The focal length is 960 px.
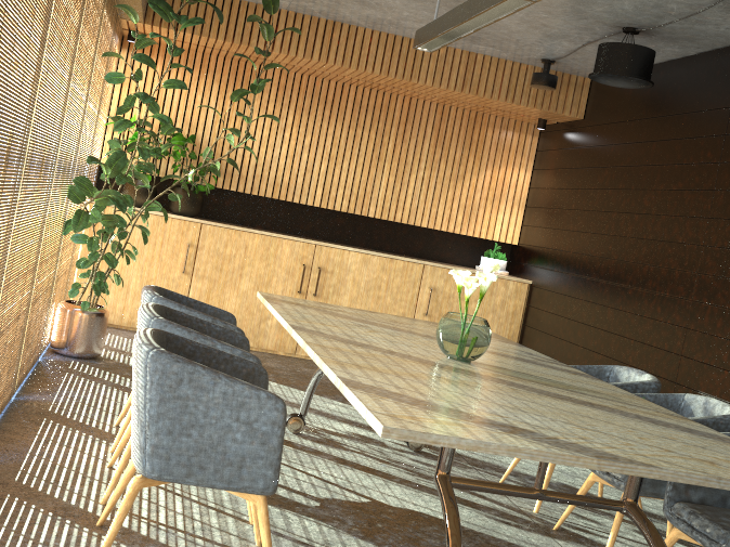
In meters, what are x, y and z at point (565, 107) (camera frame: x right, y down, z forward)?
(2.10, -1.74, 10.15)

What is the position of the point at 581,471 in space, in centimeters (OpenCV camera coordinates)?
(164, 151, 749)

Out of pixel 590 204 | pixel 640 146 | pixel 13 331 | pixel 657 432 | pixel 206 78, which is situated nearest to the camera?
pixel 657 432

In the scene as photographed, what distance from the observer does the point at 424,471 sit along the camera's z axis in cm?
649

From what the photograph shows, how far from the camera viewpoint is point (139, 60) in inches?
281

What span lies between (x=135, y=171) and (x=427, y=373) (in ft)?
15.5

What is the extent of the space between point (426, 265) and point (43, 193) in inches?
216

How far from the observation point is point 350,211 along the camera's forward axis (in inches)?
430

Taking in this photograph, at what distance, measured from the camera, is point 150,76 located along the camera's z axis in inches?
406

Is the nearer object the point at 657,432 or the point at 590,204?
the point at 657,432

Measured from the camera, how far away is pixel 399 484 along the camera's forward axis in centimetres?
604

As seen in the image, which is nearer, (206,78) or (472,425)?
(472,425)

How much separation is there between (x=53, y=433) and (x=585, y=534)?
3180 mm

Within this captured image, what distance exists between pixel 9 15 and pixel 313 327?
2.47 m

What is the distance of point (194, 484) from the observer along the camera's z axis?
3.78 metres

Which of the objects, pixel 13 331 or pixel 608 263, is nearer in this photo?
pixel 13 331

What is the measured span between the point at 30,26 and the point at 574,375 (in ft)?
11.3

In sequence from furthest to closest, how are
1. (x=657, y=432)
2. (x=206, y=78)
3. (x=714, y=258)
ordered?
1. (x=206, y=78)
2. (x=714, y=258)
3. (x=657, y=432)

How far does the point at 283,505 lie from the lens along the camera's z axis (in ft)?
16.9

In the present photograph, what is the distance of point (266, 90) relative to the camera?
10.6 meters

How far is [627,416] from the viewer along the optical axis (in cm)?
437

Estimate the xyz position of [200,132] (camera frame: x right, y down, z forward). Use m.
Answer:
(-1.81, -1.55, 10.48)

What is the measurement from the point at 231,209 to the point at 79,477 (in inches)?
243
